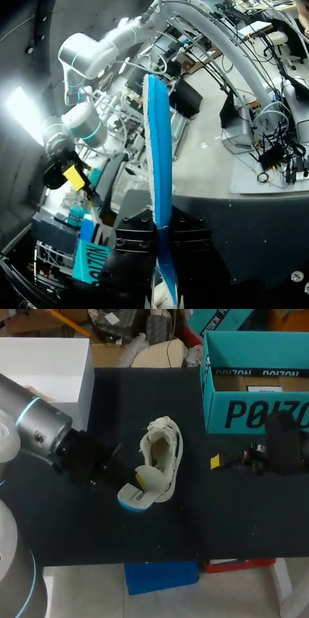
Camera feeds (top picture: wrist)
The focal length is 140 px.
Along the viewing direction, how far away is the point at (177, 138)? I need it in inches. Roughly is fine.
77 inches or so.
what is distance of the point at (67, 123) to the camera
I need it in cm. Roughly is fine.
Close to 35 centimetres.
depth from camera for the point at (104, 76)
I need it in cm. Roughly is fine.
434 centimetres.
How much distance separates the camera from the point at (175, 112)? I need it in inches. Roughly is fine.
Estimated at 81 inches.
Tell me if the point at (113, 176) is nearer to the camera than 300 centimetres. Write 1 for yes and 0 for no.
1
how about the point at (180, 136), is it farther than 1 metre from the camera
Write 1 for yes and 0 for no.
1
